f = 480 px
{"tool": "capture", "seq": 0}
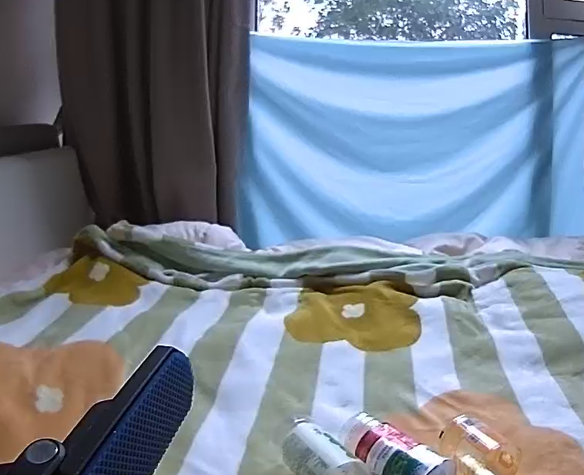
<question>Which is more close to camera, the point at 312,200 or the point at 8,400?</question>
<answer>That's the point at 8,400.</answer>
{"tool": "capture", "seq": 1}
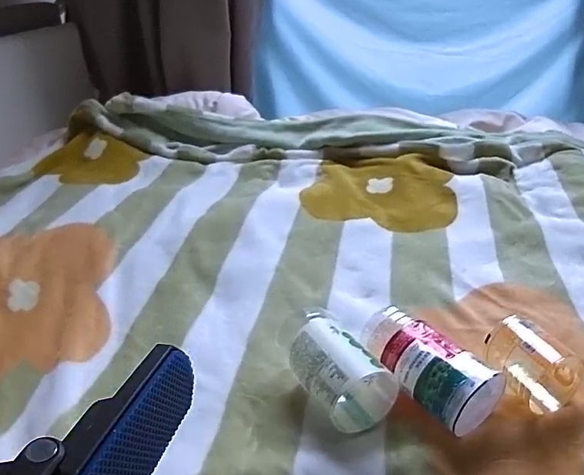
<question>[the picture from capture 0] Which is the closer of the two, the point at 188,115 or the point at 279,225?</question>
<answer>The point at 188,115 is closer.</answer>
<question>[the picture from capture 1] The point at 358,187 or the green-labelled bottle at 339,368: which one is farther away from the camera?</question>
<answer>The point at 358,187 is deeper.</answer>
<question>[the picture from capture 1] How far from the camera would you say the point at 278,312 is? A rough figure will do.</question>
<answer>It's about 51 centimeters away.</answer>
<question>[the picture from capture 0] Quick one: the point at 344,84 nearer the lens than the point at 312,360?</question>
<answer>no</answer>
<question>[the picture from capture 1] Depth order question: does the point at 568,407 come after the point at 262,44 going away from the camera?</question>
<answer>no</answer>
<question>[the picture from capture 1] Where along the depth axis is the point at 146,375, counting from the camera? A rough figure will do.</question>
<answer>10 centimeters or so.</answer>
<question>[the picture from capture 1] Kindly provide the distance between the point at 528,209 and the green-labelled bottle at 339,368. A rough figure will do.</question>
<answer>45 centimeters</answer>
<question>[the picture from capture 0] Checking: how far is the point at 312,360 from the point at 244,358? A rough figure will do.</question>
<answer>I get 11 centimeters.</answer>
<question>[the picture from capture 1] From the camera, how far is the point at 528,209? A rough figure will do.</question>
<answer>Maybe 64 centimeters.</answer>
